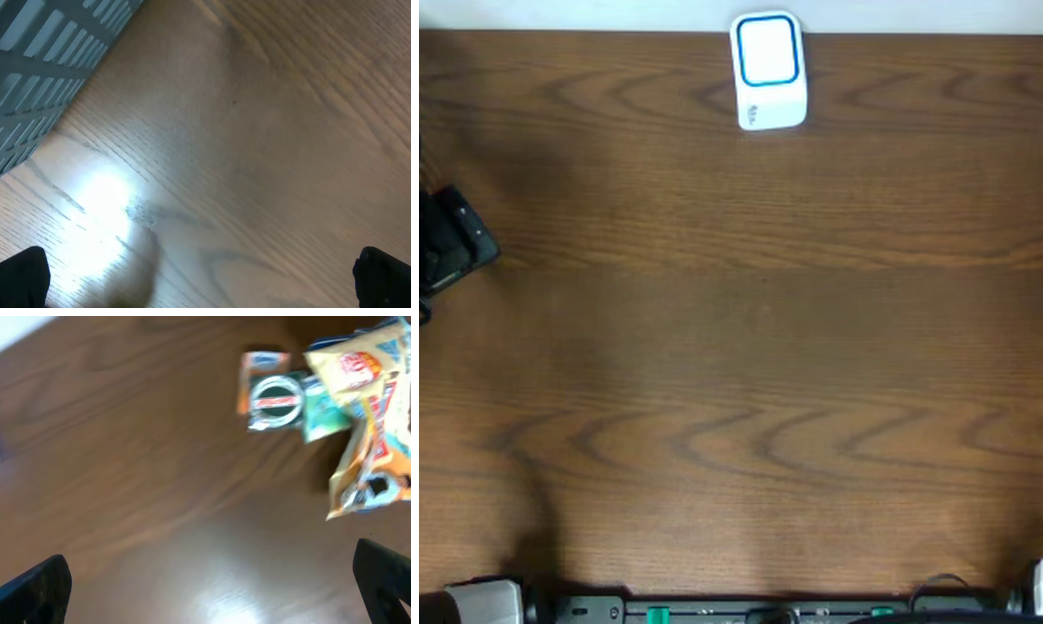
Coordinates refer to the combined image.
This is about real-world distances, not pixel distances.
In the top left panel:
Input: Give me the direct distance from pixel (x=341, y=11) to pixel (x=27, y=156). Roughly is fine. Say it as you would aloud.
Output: thirty-six centimetres
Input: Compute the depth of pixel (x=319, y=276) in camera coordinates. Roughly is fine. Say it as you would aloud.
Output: thirty-eight centimetres
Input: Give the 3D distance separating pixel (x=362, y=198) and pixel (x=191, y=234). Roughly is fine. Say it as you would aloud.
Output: twenty centimetres
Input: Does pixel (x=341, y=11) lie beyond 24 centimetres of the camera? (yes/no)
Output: yes
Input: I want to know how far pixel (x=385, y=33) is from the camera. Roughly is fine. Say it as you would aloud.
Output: thirty-four centimetres
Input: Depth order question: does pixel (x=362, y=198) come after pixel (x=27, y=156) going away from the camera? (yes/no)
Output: yes
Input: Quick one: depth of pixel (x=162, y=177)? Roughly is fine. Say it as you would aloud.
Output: thirty-five centimetres
